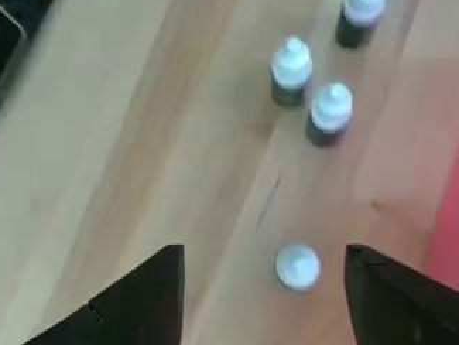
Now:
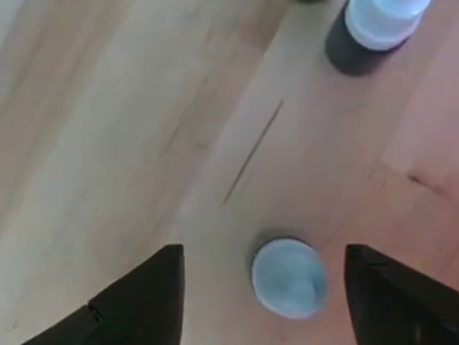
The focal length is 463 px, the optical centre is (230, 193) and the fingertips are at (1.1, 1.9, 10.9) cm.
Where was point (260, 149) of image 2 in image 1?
[275, 197]
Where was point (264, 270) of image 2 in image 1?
[283, 263]
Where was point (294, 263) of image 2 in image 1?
[301, 257]
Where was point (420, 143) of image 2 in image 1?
[375, 183]
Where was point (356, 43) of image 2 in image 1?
[319, 130]
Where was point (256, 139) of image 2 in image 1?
[271, 190]
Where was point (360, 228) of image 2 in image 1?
[345, 238]
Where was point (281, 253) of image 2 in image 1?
[293, 252]
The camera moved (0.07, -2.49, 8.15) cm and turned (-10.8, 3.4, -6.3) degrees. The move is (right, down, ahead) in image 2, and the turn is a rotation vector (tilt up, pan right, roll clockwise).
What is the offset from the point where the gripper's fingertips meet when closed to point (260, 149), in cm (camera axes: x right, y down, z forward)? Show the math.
Same point in image 1: (275, 197)
Lens distortion: small
With the camera's turn undone = (275, 197) rotated by (10.8, -3.4, 6.3) degrees = (252, 113)
Disparity in y = 113 - 149 = -36 px
Pixels from centre = 113 - 193 = -80 px
Depth = (focal length * move down - pixels from centre * move ahead) / disparity = (463 * (-2.49) - (-80) * 8.15) / (-36) = (-1152.87 - (-652)) / (-36) = -500.87 / (-36) = 13.9 cm
Right of the camera = (x - centre x) * depth / focal length = (260 - 230) * 13.9 / 463 = 0.9 cm
Down from the camera = (y - centre y) * depth / focal length = (149 - 193) * 13.9 / 463 = -1.3 cm
From the fingertips = (right, down, depth) - fingertips = (0.9, -1.3, 13.9) - (1.1, 1.9, 10.9) = (-0.2, -3.2, 3.0) cm
Between the fingers? no
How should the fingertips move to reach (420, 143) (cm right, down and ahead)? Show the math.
Same point in image 1: (375, 183)
Lens distortion: small
With the camera's turn undone = (375, 183) rotated by (10.8, -3.4, 6.3) degrees = (353, 110)
Disparity in x = 353 - 420 = -67 px
Pixels from centre = 353 - 230 = 123 px
Depth = (focal length * move right - pixels from centre * move ahead) / disparity = (463 * 0.07 - 123 * 8.15) / (-67) = (32.41 - 1002.45) / (-67) = -970.04 / (-67) = 14.5 cm
Right of the camera = (x - centre x) * depth / focal length = (420 - 230) * 14.5 / 463 = 6.0 cm
Down from the camera = (y - centre y) * depth / focal length = (143 - 193) * 14.5 / 463 = -1.6 cm
From the fingertips = (right, down, depth) - fingertips = (6.0, -1.6, 14.5) - (1.1, 1.9, 10.9) = (4.9, -3.5, 3.6) cm
Between the fingers? no
